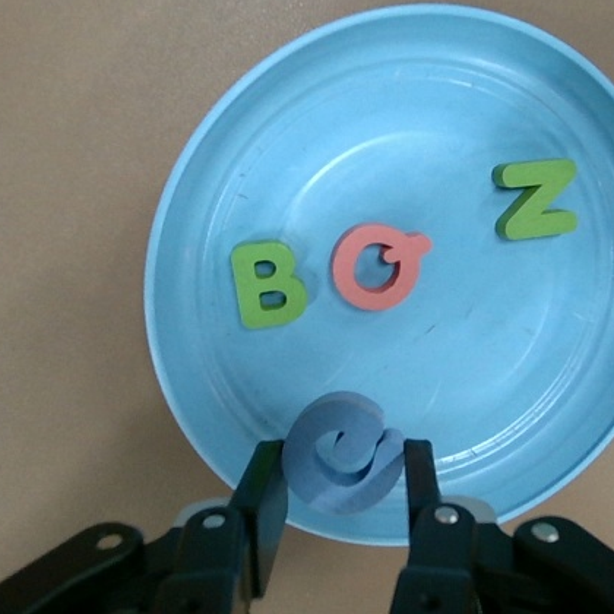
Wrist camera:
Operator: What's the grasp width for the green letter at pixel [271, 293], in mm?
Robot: Around 22 millimetres, I'd say.
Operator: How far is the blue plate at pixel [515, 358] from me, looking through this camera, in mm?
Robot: Close to 237 millimetres.
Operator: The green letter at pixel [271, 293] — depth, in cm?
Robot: Its depth is about 20.8 centimetres.
